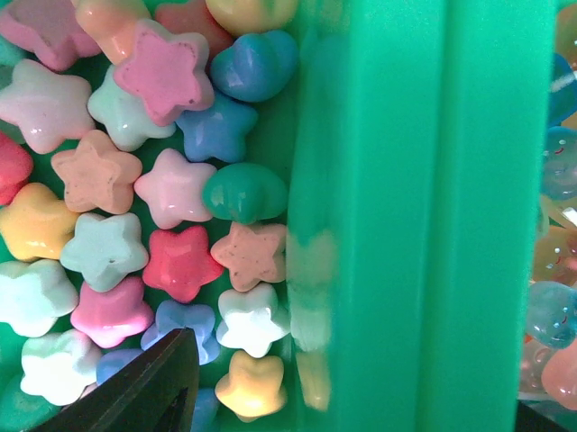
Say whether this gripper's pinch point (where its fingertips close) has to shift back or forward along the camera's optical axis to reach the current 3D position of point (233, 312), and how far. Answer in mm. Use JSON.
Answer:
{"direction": "forward", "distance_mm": 18}

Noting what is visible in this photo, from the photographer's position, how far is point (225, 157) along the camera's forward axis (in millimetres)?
108

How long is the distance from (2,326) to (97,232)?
0.05m

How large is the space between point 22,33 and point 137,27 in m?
0.03

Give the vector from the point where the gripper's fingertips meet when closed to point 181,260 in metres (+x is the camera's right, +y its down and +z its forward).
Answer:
(-0.036, -0.021, 0.019)

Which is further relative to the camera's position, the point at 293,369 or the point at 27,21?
the point at 293,369

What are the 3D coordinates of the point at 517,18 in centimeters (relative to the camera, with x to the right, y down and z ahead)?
(2.6, -2.3, 4.0)

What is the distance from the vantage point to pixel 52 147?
0.10m

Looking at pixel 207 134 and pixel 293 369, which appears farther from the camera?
pixel 293 369

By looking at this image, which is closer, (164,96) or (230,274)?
(164,96)

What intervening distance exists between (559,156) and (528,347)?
0.07 m

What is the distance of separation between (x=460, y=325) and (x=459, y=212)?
1.5 centimetres

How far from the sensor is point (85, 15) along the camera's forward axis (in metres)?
0.09

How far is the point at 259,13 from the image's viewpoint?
0.318ft

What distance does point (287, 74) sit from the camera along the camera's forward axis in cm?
10.2

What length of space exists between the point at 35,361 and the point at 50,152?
0.217 feet

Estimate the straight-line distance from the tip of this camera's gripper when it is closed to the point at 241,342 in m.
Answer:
0.03

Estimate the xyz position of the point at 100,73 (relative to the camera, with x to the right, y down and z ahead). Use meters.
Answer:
(-0.059, -0.045, 0.108)

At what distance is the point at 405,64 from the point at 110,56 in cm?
8.8

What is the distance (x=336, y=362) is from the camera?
5.0cm

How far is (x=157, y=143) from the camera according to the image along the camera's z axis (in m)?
0.11

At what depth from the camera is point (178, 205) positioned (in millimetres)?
109

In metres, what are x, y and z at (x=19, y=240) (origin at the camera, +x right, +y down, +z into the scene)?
(-0.084, 0.007, 0.107)

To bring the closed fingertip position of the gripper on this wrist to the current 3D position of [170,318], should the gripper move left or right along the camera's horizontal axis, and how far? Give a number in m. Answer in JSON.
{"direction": "left", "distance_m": 0.040}

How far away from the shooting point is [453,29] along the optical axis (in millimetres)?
41
